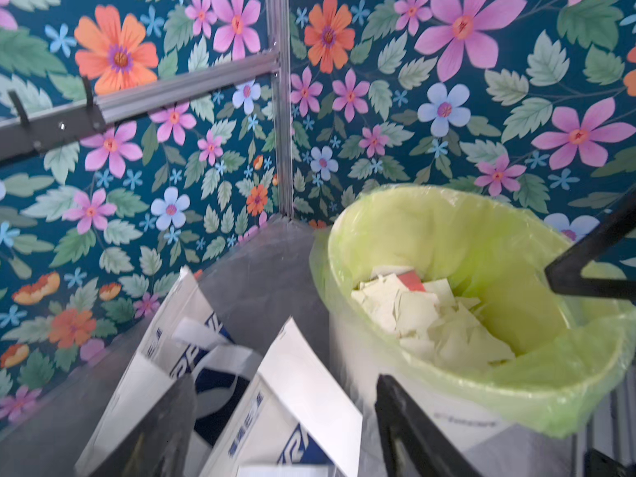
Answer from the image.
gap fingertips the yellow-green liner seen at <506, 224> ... 0.367 m
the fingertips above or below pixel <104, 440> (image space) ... above
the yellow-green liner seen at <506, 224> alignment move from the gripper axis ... 0.267 m right, 0.055 m down
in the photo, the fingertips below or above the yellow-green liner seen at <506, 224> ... below
